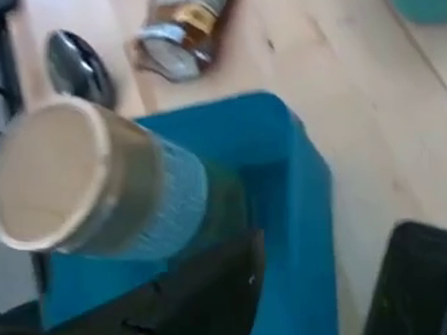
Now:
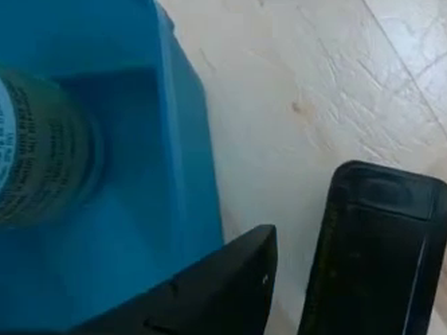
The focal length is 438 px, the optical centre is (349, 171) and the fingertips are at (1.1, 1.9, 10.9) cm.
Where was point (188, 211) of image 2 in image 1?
[299, 254]
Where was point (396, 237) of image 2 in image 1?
[434, 277]
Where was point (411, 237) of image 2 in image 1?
[442, 276]
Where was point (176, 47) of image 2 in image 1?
[306, 142]
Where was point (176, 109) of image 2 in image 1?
[299, 185]
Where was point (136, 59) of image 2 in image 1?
[278, 155]
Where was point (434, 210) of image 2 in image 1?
out of view
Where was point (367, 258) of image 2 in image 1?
[410, 293]
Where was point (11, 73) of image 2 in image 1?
[209, 163]
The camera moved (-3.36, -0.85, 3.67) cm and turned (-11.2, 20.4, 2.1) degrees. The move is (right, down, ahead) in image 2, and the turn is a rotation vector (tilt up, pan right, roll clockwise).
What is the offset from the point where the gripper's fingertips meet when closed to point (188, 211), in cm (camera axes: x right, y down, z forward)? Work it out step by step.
Same point in image 1: (299, 254)
Lens distortion: small
Without the rotation = (299, 254) rotated by (11.2, -20.4, -2.1) degrees = (131, 176)
Disparity in x = 131 - 188 = -57 px
Pixels from centre = 131 - 349 = -218 px
Depth = (focal length × move right - pixels from centre × move ahead) / disparity = (438 × (-3.36) - (-218) × 3.67) / (-57) = (-1471.68 - (-800.06)) / (-57) = -671.62 / (-57) = 11.8 cm
Right of the camera = (x - centre x) × depth / focal length = (188 - 349) × 11.8 / 438 = -4.3 cm
Down from the camera = (y - centre y) × depth / focal length = (211 - 171) × 11.8 / 438 = 1.1 cm
Offset = (right, down, depth) - fingertips = (-4.3, 1.1, 11.8) - (1.1, 1.9, 10.9) = (-5.4, -0.8, 0.9) cm
Would closing now pinch that exact spot? no
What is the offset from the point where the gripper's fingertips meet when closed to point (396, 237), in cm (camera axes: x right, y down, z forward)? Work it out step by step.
Same point in image 1: (434, 277)
Lens distortion: small
Without the rotation = (434, 277) rotated by (11.2, -20.4, -2.1) degrees = (278, 188)
Disparity in x = 278 - 396 = -118 px
Pixels from centre = 278 - 349 = -71 px
Depth = (focal length × move right - pixels from centre × move ahead) / disparity = (438 × (-3.36) - (-71) × 3.67) / (-118) = (-1471.68 - (-260.57)) / (-118) = -1211.11 / (-118) = 10.3 cm
Right of the camera = (x - centre x) × depth / focal length = (396 - 349) × 10.3 / 438 = 1.1 cm
Down from the camera = (y - centre y) × depth / focal length = (237 - 171) × 10.3 / 438 = 1.6 cm
Offset = (right, down, depth) - fingertips = (1.1, 1.6, 10.3) - (1.1, 1.9, 10.9) = (0.0, -0.3, -0.6) cm
Would closing now pinch that exact spot? yes
